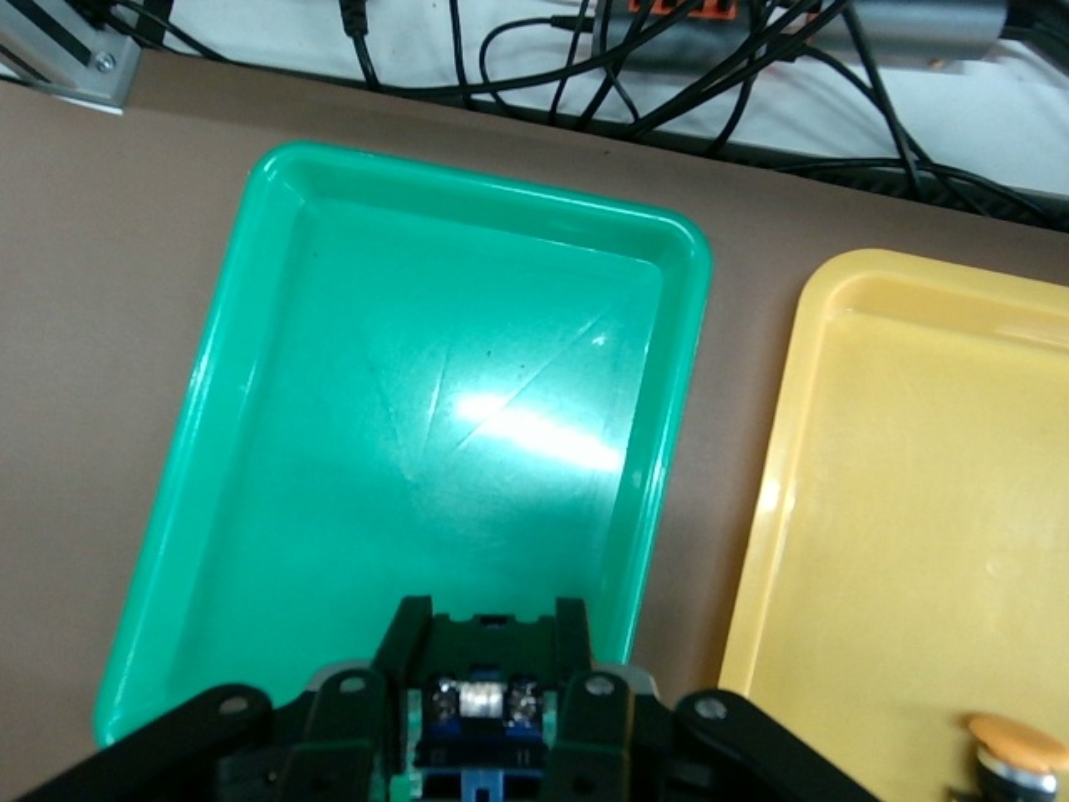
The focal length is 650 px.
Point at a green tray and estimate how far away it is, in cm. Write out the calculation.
Pixel: (440, 376)
Edges: (178, 432), (653, 535)
Span in the image = sqrt((653 - 178)^2 + (535 - 432)^2) = 486 px
Real span: about 24.7 cm
Distance = focal length * real span / span in the image = 650 * 24.7 / 486 = 33.0 cm
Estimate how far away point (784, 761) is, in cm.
9.6
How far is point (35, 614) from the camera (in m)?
0.352
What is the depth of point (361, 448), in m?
0.350
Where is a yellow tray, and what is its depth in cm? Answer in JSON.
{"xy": [904, 592], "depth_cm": 32.3}
